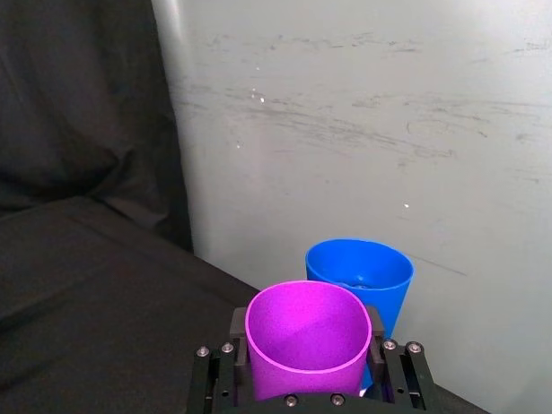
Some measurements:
In terms of distance to the camera, between the point at x=389, y=43 and the point at x=97, y=87 the larger belongs to the point at x=97, y=87.
The point at x=281, y=383 is at a depth of 4.5 inches.
In the real scene, the point at x=389, y=43 and the point at x=216, y=265 are separated by 31.3 inches, point to point.
The range from the camera to the point at x=461, y=372 is 24.6 inches.
